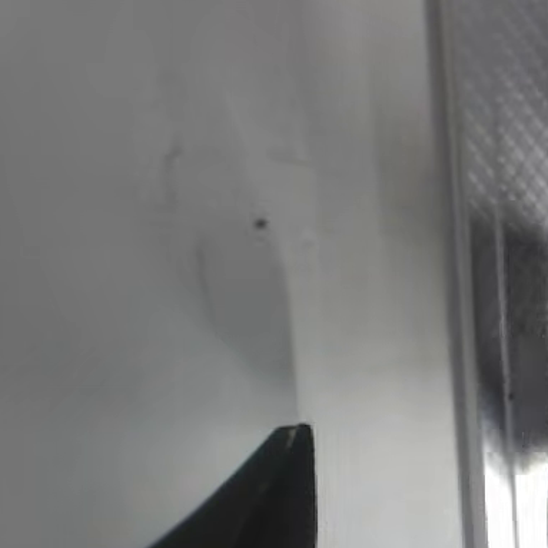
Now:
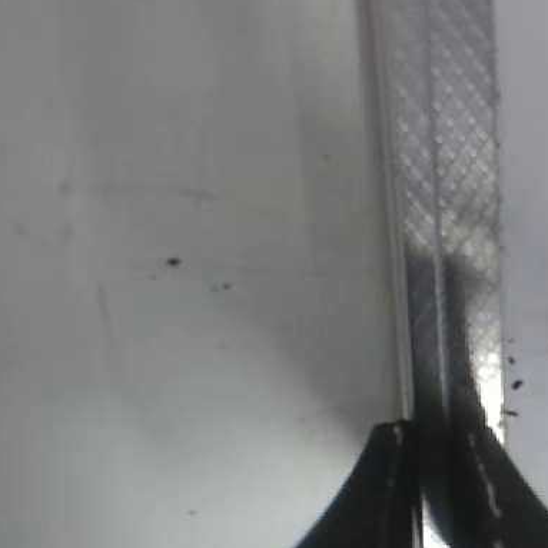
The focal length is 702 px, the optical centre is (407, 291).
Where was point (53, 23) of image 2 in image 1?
[167, 10]
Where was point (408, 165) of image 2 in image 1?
[470, 127]
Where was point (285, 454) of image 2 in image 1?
[358, 400]
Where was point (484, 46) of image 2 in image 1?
[538, 20]
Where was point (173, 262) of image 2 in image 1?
[262, 220]
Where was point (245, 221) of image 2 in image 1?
[325, 182]
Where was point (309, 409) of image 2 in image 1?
[380, 358]
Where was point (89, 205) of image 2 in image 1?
[192, 169]
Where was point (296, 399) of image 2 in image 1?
[369, 349]
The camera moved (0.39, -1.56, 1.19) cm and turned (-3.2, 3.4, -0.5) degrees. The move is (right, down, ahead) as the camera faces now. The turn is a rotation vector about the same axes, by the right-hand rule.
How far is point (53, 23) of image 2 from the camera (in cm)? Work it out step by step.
Match in image 1: (167, 10)
Lens distortion: small
Without the rotation = (167, 10) rotated by (3.2, -3.4, 0.5) degrees = (116, -46)
Parallax in y = -46 - 23 = -69 px
Pixels from centre = -46 - 291 = -337 px
Depth = (focal length * move down - pixels from centre * move ahead) / parallax = (702 * (-1.56) - (-337) * 1.19) / (-69) = (-1095.12 - (-401.03)) / (-69) = -694.09 / (-69) = 10.1 cm
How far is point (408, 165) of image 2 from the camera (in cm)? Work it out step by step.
Match in image 1: (470, 127)
Lens distortion: small
Without the rotation = (470, 127) rotated by (3.2, -3.4, 0.5) degrees = (430, 86)
Parallax in y = 86 - 165 = -79 px
Pixels from centre = 86 - 291 = -205 px
Depth = (focal length * move down - pixels from centre * move ahead) / parallax = (702 * (-1.56) - (-205) * 1.19) / (-79) = (-1095.12 - (-243.95)) / (-79) = -851.17 / (-79) = 10.8 cm
